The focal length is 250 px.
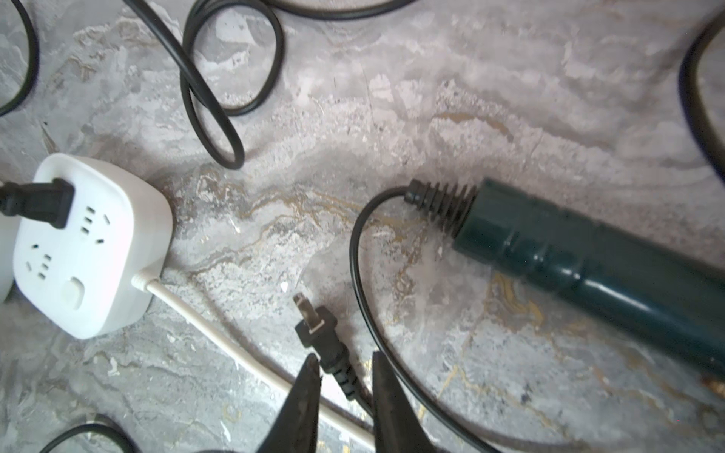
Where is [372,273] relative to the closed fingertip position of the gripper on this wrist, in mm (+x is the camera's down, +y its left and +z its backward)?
(-24, -13, -48)

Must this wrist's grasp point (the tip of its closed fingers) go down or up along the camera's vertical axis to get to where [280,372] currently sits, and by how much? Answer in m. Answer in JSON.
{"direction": "down", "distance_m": 0.036}

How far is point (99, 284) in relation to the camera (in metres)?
0.156

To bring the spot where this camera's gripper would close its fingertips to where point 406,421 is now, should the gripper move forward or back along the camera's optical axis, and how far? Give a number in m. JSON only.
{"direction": "back", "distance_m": 0.032}

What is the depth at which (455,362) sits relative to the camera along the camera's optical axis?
13.2 cm

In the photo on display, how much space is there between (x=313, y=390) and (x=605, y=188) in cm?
14.9

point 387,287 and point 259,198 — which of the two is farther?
point 259,198

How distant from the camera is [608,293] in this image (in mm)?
91

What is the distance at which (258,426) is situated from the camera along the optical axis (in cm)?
16.0

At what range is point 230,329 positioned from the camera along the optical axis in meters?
0.167

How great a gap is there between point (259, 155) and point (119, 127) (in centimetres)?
12.8

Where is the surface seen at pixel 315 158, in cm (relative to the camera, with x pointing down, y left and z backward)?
(-3.7, 2.0, -15.3)

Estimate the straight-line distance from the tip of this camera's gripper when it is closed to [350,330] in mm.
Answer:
51

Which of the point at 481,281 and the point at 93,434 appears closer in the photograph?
the point at 481,281

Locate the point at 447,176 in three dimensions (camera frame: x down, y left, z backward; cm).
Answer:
(-2.3, -5.3, -13.4)

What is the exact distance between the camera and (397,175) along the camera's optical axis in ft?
0.461

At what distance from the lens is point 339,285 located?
0.487 feet

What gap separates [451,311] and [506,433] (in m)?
0.059

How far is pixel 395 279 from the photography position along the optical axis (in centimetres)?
14.0

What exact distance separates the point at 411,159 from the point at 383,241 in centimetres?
4.5

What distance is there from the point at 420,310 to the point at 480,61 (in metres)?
0.125

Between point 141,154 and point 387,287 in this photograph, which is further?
point 141,154

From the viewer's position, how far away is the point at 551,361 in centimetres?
12.1

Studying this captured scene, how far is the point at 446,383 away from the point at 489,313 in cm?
4.2

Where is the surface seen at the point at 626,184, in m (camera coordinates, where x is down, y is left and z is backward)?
(-0.016, -0.127, -0.115)

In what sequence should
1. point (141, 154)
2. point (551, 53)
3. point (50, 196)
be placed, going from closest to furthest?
1. point (551, 53)
2. point (50, 196)
3. point (141, 154)

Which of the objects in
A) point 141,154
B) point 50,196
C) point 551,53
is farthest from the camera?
point 141,154
